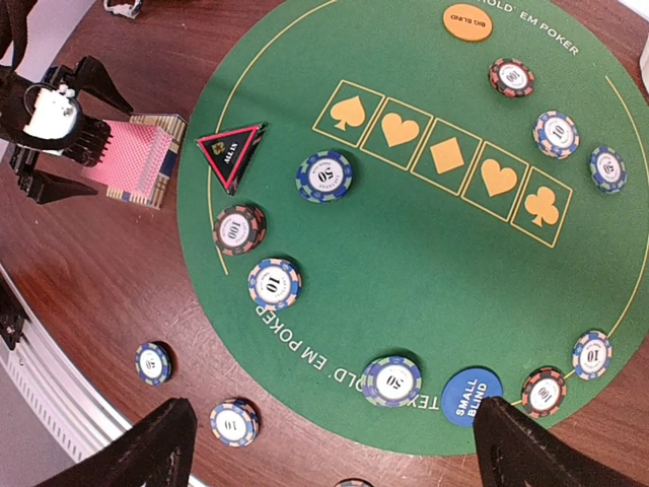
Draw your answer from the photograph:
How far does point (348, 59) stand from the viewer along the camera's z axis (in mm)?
287

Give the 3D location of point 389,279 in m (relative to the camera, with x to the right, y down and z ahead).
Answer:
(0.045, 0.029, 0.257)

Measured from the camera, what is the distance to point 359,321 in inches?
10.10

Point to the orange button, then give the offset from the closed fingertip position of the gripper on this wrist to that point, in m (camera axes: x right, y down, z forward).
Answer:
(467, 22), offset (0.133, -0.267, 0.178)

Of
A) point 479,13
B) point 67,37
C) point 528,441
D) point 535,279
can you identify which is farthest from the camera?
point 67,37

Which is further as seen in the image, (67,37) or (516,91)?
(67,37)

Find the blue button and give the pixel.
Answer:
(470, 396)

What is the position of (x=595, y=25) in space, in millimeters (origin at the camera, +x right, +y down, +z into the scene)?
(300, -242, 252)

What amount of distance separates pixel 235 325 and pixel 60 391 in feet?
0.90

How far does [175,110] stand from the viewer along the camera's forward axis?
0.32 metres

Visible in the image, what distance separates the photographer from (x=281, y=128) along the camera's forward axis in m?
0.29

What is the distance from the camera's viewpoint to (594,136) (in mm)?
240

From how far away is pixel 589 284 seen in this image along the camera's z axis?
22.7 cm

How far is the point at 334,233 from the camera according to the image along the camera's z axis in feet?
0.88

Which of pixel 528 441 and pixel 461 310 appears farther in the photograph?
pixel 461 310

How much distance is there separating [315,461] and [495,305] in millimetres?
193

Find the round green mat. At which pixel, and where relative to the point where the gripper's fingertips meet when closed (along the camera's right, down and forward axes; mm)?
(406, 264), offset (56, -37, 164)

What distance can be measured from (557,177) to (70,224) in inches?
19.87

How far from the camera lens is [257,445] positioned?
0.846 feet

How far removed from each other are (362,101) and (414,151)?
6.3 cm
